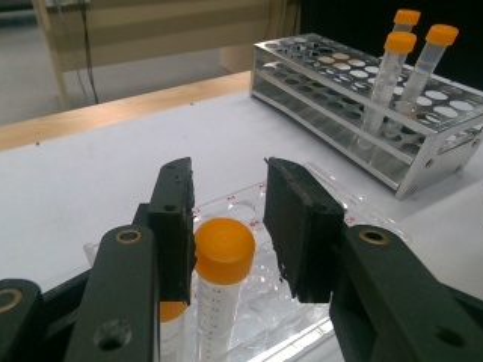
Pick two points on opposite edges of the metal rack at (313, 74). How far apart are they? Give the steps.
Physical size ≈ 25.2 cm
Opposite edges: (253, 73), (469, 158)
Apparent size = √((469 - 253)² + (158 - 73)²) = 232 px
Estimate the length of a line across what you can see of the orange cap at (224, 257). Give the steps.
Physical size ≈ 1.9 cm
Opposite edges: (224, 217), (224, 284)
Apparent size = 284 - 217 = 67 px
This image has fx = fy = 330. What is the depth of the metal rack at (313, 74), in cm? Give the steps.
Depth = focal length × physical size / apparent size = 330 × 25.2 / 232 = 35.8 cm
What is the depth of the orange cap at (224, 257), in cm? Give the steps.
Depth = focal length × physical size / apparent size = 330 × 1.9 / 67 = 9.4 cm
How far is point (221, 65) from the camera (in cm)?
244.3
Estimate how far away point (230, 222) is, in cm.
9.7
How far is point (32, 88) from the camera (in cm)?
216.5
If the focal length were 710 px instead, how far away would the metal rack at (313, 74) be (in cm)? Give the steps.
Depth = focal length × physical size / apparent size = 710 × 25.2 / 232 = 77.1 cm
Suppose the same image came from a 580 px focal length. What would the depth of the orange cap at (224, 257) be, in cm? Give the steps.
Depth = focal length × physical size / apparent size = 580 × 1.9 / 67 = 16.4 cm
